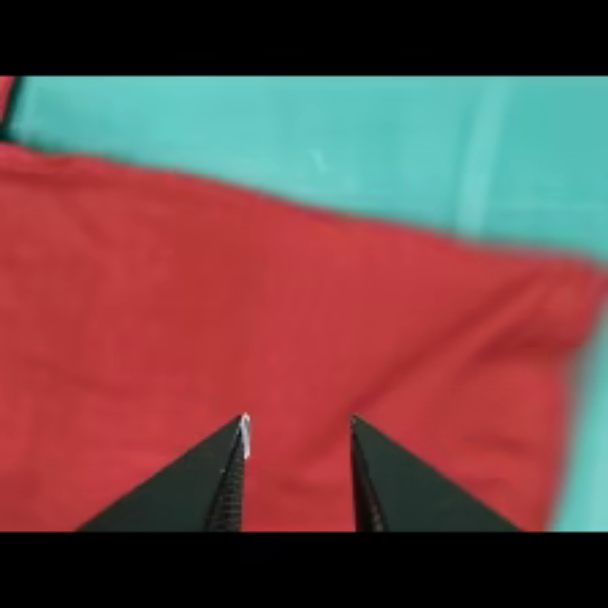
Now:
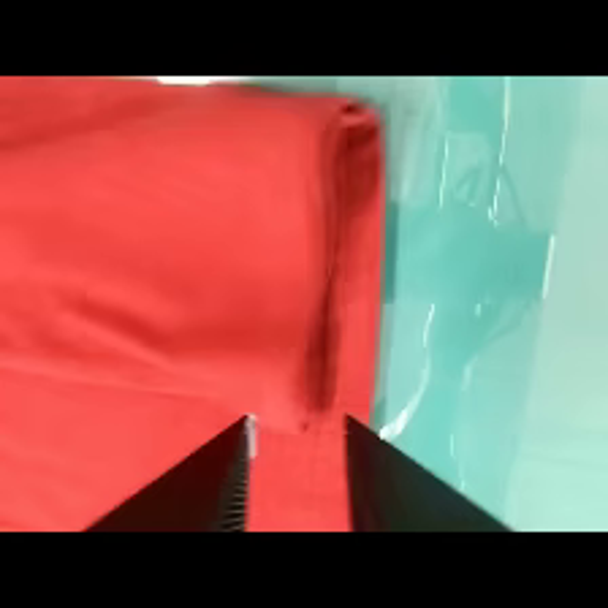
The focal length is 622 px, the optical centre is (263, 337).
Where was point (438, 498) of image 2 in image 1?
on the gripper
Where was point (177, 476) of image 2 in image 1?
on the gripper
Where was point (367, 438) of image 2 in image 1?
on the gripper
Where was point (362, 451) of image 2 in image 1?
on the gripper
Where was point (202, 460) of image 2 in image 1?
on the gripper
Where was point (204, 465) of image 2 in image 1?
on the gripper
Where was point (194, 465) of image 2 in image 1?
on the gripper
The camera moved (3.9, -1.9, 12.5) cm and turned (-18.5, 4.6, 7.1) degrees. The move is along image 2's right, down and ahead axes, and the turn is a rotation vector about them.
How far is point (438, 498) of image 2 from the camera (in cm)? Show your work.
In image 1: it moves with the camera, so can't triangulate
Depth by eye ≈ 11.8 cm
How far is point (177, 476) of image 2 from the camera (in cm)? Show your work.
In image 1: it moves with the camera, so can't triangulate
Depth by eye ≈ 12.7 cm
